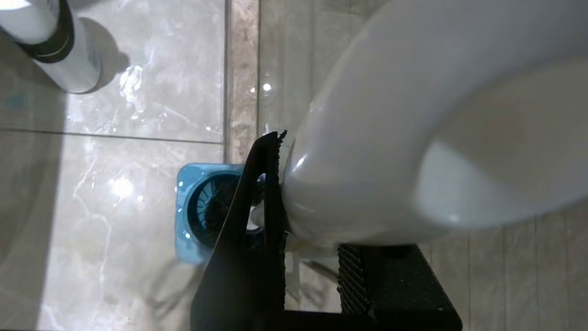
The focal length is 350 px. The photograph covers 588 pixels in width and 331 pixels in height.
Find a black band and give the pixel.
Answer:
(51,42)

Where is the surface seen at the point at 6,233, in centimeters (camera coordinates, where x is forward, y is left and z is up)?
(44.0, 38.4, -9.0)

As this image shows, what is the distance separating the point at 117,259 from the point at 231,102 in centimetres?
28.0

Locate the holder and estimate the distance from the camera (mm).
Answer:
(189, 208), 349 mm

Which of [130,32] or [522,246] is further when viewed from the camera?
[522,246]

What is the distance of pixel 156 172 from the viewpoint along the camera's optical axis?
1.676 ft

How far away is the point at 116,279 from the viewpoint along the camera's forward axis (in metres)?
0.482

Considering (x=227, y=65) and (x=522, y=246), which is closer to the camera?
(x=227, y=65)

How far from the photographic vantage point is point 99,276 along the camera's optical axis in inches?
18.69

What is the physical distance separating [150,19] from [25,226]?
13.66 inches

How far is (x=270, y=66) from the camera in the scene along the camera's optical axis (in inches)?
21.14

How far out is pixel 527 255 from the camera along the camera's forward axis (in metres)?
0.682

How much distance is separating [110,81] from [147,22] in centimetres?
10.8

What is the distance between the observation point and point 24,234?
1.466 ft

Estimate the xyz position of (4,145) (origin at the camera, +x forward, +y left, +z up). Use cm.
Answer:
(44.7, 39.3, 2.7)

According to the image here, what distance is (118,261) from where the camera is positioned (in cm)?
48.5

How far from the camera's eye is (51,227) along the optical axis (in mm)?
459

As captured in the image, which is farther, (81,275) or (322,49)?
(322,49)

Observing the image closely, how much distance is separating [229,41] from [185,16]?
8.6 cm
